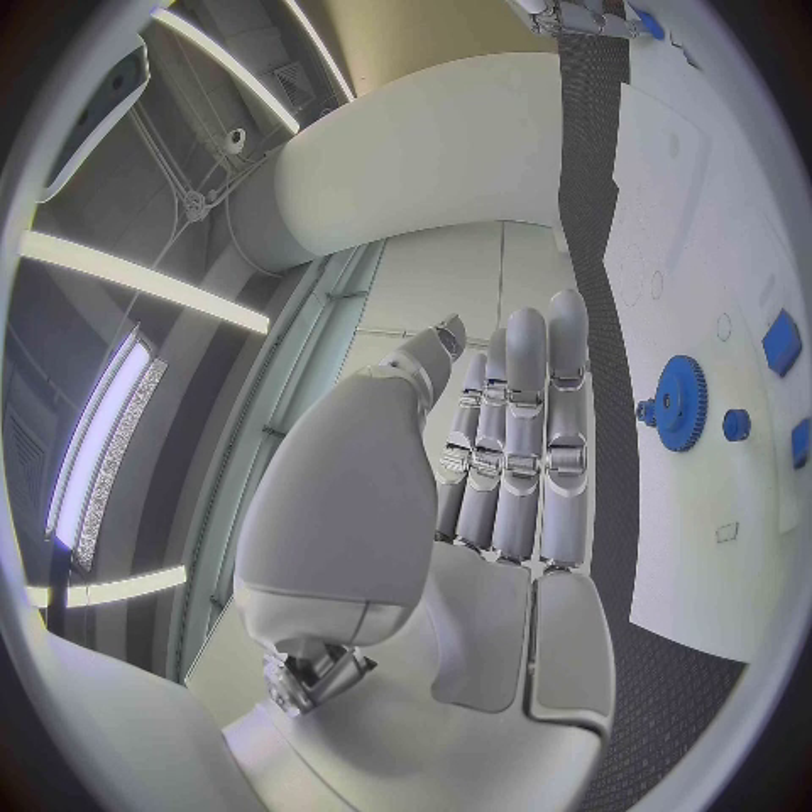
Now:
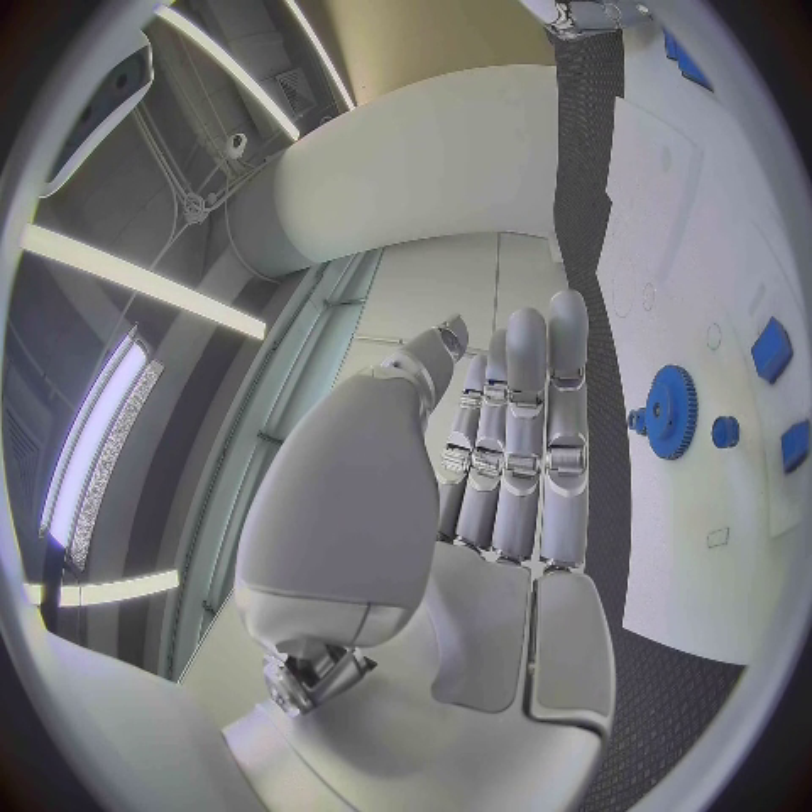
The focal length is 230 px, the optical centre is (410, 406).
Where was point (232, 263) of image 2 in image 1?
[234, 259]
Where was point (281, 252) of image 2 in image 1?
[283, 247]
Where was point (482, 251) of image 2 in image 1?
[486, 240]
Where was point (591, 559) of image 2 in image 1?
[598, 552]
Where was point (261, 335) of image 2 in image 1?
[264, 330]
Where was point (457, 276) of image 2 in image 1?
[461, 266]
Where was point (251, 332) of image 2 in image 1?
[254, 327]
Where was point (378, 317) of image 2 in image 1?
[381, 309]
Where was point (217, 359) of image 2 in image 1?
[221, 355]
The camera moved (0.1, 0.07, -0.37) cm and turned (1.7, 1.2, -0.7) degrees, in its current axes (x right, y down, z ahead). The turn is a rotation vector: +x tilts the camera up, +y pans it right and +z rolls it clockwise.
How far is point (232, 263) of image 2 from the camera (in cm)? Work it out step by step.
In image 1: (234, 259)
Lens distortion: too large to triangulate
Depth ≈ 136.8 cm
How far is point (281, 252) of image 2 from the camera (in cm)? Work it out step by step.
In image 1: (283, 247)
Lens distortion: too large to triangulate
Depth ≈ 143.3 cm
